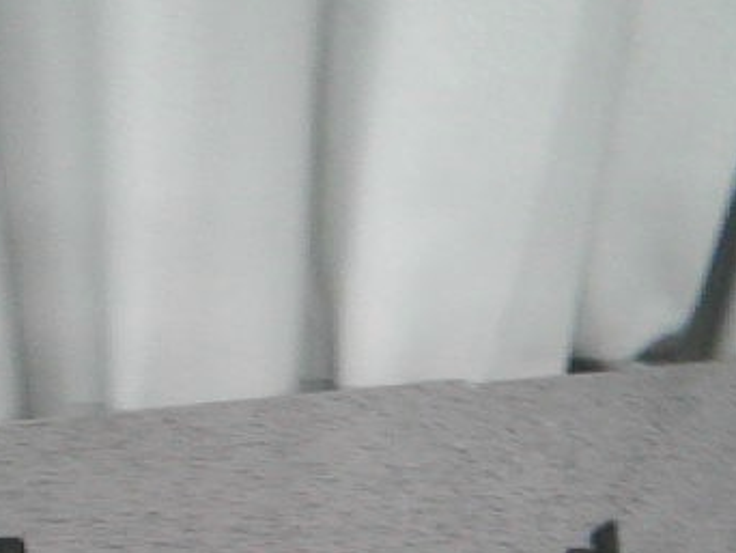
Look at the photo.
Question: Find out if the point at (474, 149) is farther than 30 centimeters from the camera
Answer: yes

Question: I'm trying to figure out if the point at (35, 394) or the point at (153, 119) is closer to the camera. Which?
Answer: the point at (153, 119)

Question: What distance is the point at (528, 341) from the camera at?
Answer: 54.4 centimeters

Question: Where along the depth axis is the point at (106, 61), counting from the camera?
Answer: 39.3 centimeters

Question: What's the range from the camera to the point at (166, 259)?
Answer: 44.1 centimeters

Question: Please give distance of the point at (153, 119) from the point at (166, 259).
Answer: 6.5 centimeters

